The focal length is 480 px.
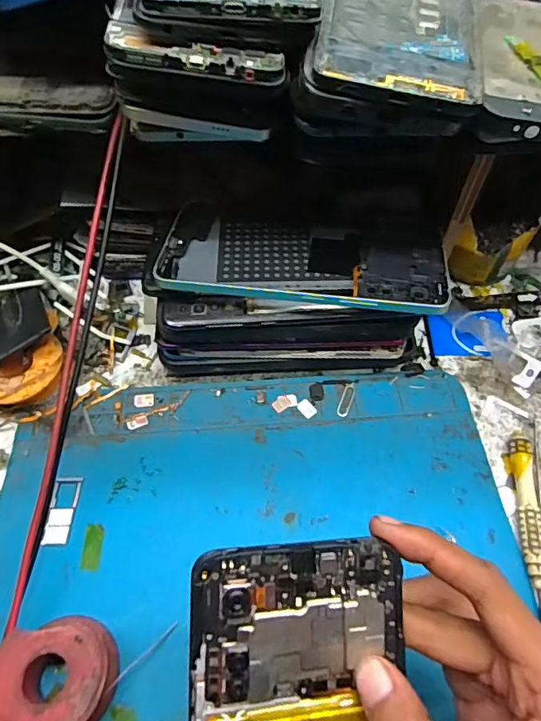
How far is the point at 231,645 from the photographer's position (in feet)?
0.54

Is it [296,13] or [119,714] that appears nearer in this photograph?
[296,13]

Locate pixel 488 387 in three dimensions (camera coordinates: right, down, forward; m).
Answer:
(0.157, 0.019, 0.339)

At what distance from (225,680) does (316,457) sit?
159 millimetres

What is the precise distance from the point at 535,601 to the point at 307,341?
193 mm

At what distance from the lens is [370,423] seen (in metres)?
0.32

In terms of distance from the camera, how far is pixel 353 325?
28.7 cm

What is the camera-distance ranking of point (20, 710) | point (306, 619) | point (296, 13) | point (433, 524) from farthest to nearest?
point (433, 524)
point (20, 710)
point (296, 13)
point (306, 619)

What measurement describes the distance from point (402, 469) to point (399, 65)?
22.3 centimetres

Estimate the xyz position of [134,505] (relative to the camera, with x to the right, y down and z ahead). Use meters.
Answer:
(-0.080, 0.085, 0.295)

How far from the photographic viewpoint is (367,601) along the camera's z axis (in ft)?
0.57

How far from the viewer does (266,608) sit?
167 mm

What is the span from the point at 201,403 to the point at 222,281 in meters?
0.09

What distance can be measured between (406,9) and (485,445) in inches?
10.05

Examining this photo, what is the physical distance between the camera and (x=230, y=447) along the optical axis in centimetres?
31.4

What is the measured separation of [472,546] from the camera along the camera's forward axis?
0.28 metres

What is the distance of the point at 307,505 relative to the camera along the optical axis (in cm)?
29.4

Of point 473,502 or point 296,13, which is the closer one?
point 296,13

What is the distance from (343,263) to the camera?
0.29 m

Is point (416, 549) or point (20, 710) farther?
point (20, 710)

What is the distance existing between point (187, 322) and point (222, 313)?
0.068ft

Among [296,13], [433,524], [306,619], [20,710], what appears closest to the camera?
[306,619]

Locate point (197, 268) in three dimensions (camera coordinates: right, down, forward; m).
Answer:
(-0.043, -0.055, 0.289)
